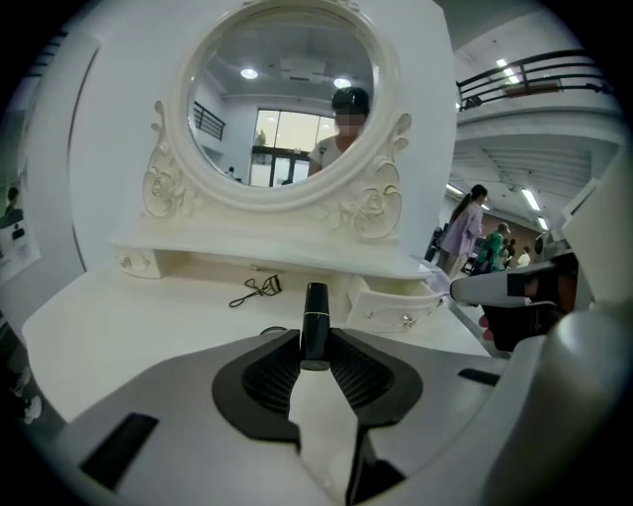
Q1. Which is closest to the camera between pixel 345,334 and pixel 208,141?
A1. pixel 345,334

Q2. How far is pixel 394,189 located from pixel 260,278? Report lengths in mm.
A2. 361

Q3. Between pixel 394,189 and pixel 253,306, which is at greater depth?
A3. pixel 394,189

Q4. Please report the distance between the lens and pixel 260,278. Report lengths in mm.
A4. 313

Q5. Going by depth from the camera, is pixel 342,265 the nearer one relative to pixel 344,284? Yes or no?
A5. yes

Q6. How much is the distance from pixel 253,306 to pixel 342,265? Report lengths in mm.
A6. 164

